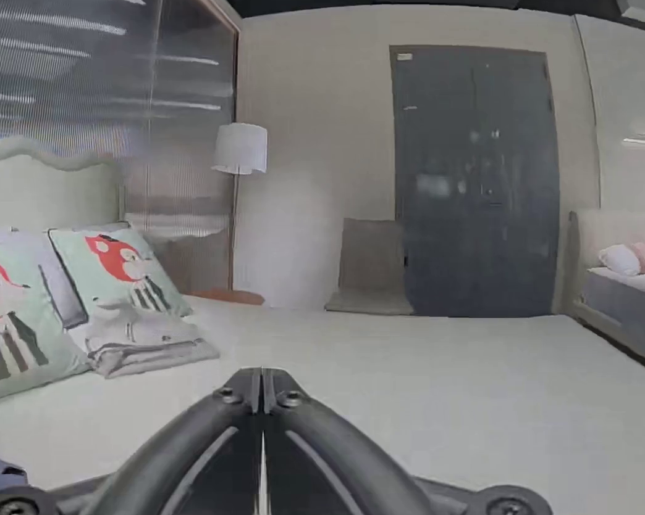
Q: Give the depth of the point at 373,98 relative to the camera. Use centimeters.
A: 270
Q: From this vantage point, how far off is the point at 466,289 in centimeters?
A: 278
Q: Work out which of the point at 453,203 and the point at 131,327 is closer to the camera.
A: point at 131,327
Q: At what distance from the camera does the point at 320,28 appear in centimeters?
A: 268
